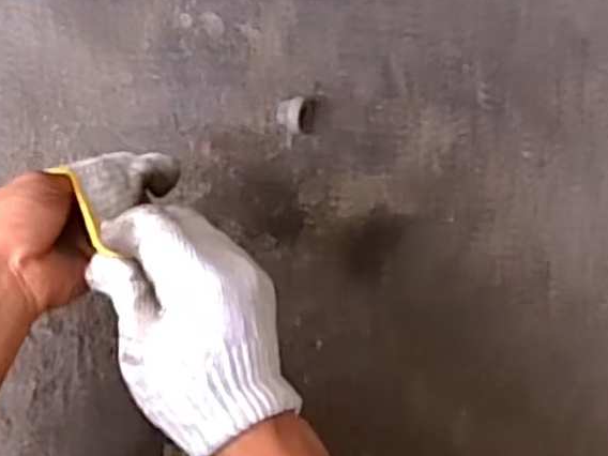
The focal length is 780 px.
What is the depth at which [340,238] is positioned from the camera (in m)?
0.69

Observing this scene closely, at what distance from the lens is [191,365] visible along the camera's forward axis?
0.39m

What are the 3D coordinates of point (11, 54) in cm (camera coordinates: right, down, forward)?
(-26.2, -15.6, 68.2)

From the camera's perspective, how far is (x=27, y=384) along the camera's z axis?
662mm

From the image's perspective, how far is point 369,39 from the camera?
0.69m

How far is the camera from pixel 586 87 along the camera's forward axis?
0.70 meters

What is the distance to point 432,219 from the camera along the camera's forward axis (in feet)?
2.28

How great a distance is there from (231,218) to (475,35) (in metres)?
0.28

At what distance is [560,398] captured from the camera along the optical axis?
680 mm

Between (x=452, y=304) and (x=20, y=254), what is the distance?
1.265ft

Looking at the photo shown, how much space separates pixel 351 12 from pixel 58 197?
0.35 meters

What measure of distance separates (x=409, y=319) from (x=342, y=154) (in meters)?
0.15

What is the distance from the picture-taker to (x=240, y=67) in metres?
0.69

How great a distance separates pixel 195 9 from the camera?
68.7 centimetres

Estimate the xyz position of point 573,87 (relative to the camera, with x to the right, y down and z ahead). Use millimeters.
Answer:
(244, -129, 701)

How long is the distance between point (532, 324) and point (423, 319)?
0.09 m

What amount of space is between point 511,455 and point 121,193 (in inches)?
15.75

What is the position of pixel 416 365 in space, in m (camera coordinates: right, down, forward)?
(0.095, 0.113, 0.686)
